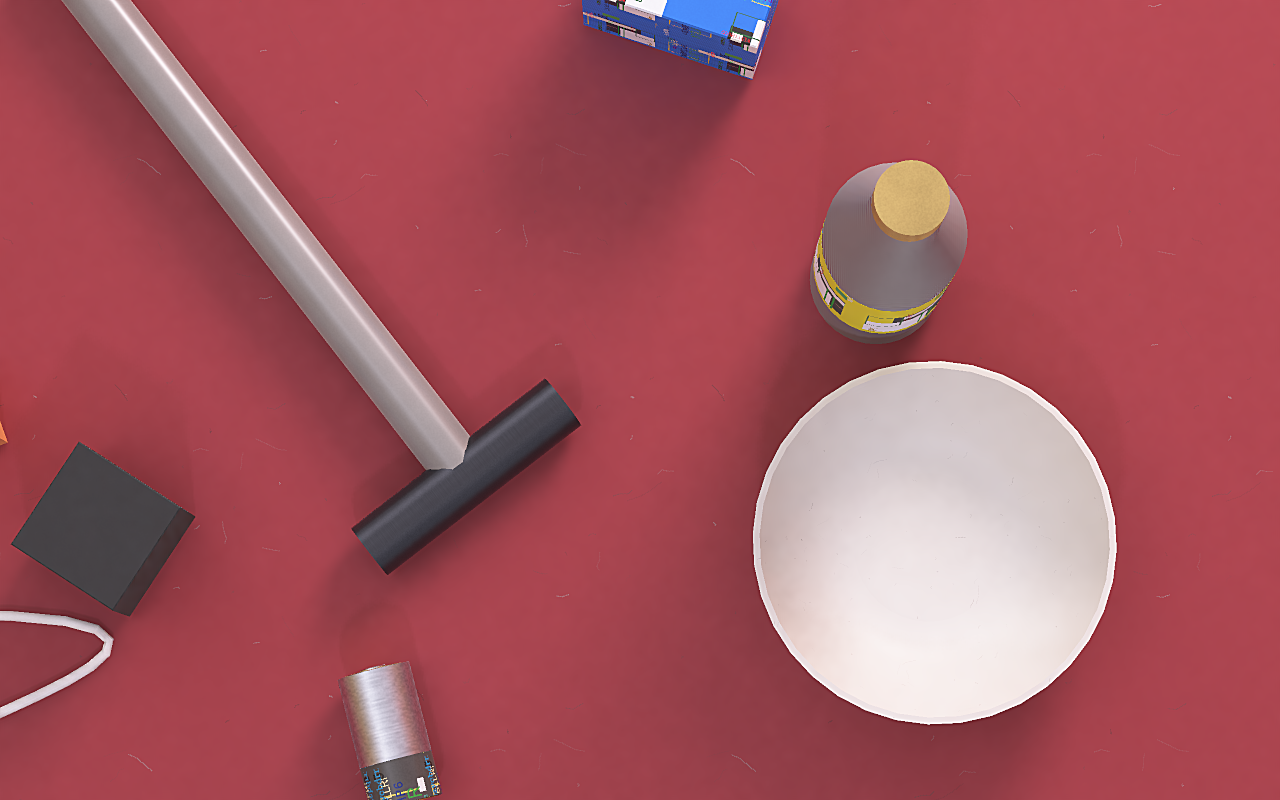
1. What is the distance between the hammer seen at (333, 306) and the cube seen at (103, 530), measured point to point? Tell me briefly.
0.14 m or so.
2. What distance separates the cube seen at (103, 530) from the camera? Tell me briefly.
It's about 1.62 m away.
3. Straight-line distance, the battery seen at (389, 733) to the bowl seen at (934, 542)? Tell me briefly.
Around 0.26 m.
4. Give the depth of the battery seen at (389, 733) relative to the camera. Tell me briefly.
Estimated at 1.63 m.
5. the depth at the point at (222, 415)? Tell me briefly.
That's 1.68 m.
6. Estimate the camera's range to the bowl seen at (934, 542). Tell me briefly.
It's 1.67 m away.
